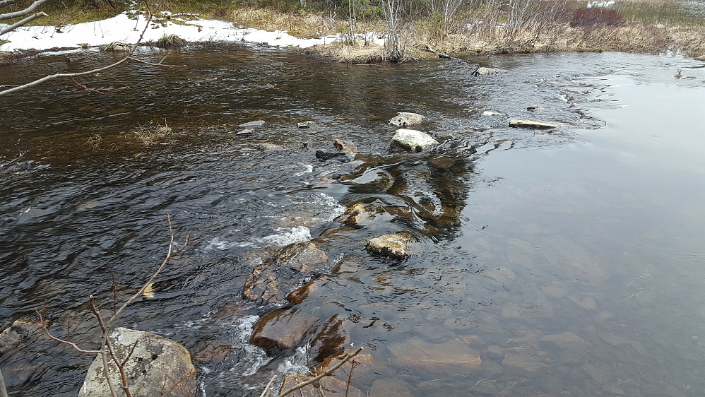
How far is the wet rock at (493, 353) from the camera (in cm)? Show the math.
Opposite edges: (483, 354), (505, 354)
True size ≈ 22.2 cm
Size in pixels = 505 − 483 = 22 px
Focal length ≈ 390 px
Distance = focal length × true size ÷ size in pixels = 390 × 22.2 ÷ 22 = 393.5 cm
